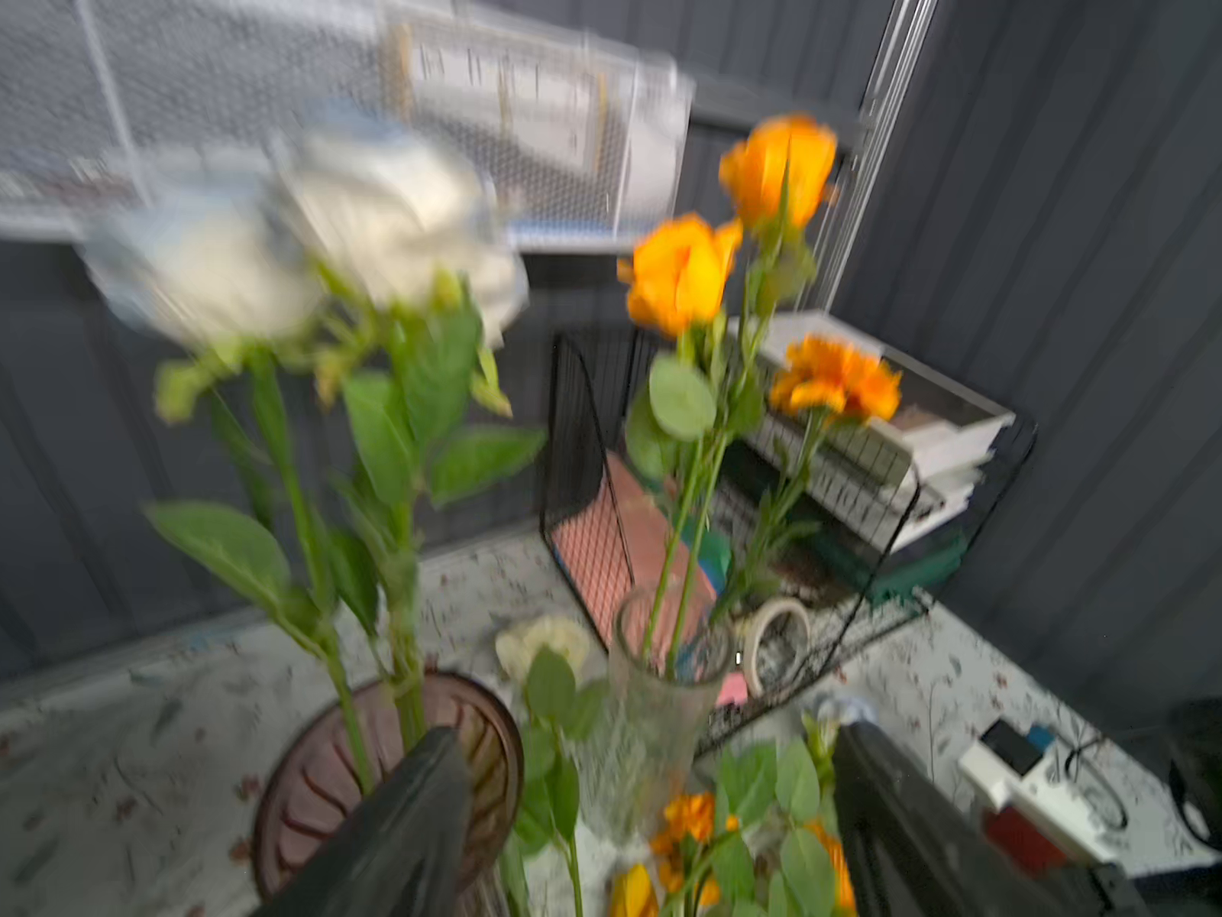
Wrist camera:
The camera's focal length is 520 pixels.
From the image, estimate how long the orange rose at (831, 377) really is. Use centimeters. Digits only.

6.5

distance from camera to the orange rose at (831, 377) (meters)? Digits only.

0.294

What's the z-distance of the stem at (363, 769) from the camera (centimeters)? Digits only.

21.9

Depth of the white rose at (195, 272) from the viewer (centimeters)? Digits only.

16.7

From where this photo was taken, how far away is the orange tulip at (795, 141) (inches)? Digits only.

12.3

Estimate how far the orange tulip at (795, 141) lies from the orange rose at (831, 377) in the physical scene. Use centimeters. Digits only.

13.9

